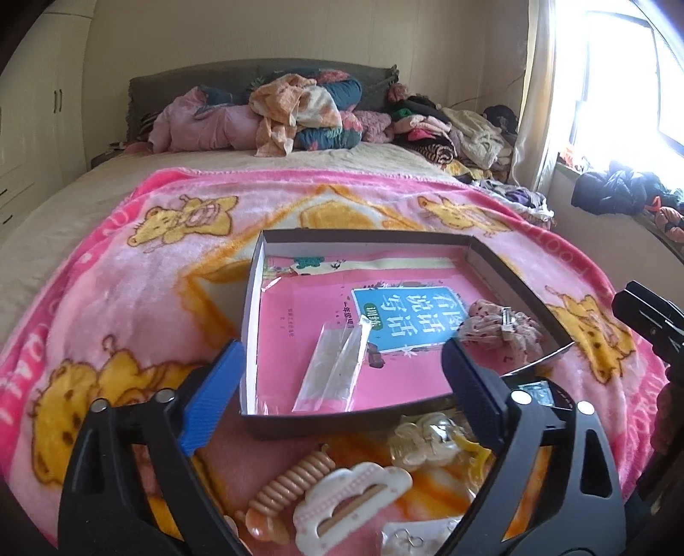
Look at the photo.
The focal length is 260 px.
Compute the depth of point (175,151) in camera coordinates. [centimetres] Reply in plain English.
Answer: Estimated at 106.9 cm.
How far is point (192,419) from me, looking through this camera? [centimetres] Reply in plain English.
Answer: Depth: 6.1 cm.
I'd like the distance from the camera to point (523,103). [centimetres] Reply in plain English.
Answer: The depth is 126.4 cm.
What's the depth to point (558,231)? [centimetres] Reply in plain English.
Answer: It's roughly 132.6 cm from the lens.
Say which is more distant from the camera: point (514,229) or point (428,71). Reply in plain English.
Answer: Point (428,71) is the farther one.
